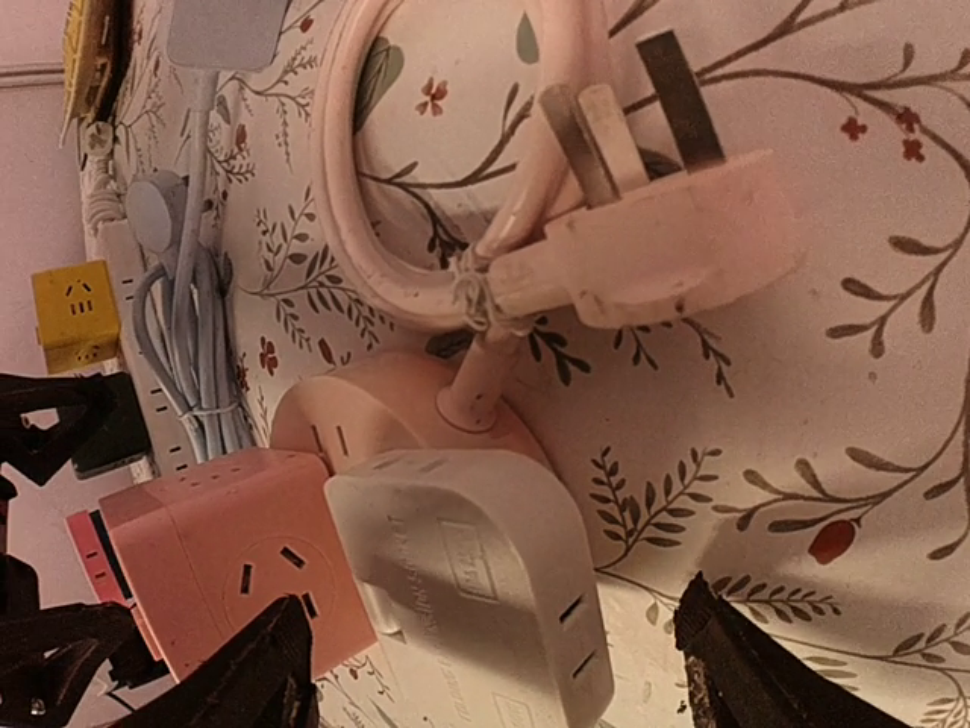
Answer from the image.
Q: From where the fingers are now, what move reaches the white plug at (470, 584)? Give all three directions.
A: left 4 millimetres, up 21 millimetres, back 7 millimetres
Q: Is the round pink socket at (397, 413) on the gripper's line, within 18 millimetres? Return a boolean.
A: false
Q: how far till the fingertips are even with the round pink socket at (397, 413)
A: around 31 millimetres
